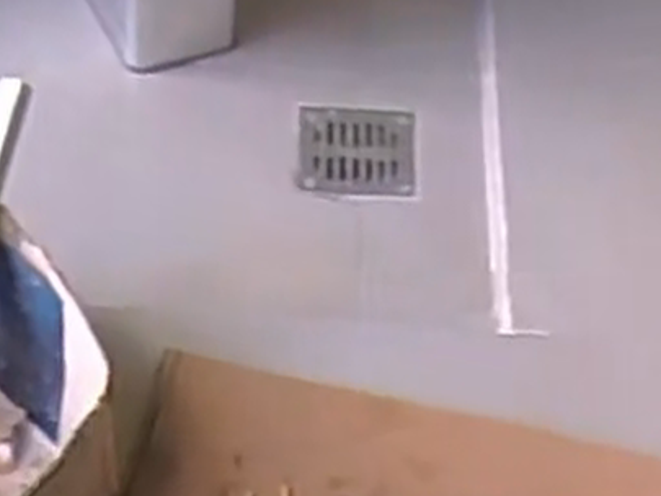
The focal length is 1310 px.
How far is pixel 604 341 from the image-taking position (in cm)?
98.2

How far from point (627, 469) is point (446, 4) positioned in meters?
0.74

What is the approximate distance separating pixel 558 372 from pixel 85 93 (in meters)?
0.48

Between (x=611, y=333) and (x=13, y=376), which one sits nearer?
(x=13, y=376)

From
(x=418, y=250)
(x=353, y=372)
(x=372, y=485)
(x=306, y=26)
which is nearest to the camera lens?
(x=372, y=485)

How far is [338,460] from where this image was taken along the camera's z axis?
88.0 cm

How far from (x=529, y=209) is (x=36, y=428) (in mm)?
446

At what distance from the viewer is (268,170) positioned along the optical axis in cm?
110.6

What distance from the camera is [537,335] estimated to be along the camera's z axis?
3.200ft

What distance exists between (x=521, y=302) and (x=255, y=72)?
1.136 feet

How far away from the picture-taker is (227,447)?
890mm

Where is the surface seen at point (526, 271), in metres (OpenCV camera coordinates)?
(0.153, 0.019, 1.028)

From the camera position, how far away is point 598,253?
109.2 cm

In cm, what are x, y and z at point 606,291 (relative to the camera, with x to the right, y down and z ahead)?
(21.7, 3.4, 103.8)

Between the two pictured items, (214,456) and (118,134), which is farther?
(118,134)

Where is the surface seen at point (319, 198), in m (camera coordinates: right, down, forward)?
(-0.010, -0.041, 1.098)

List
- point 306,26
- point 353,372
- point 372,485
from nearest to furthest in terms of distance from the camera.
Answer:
point 372,485 → point 353,372 → point 306,26

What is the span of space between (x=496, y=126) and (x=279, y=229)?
0.20 meters

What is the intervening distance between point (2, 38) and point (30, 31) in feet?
0.08

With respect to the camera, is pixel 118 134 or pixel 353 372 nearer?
pixel 353 372

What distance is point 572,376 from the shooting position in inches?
38.75

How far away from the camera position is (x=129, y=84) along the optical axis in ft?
3.81

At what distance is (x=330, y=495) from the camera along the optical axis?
0.86 metres
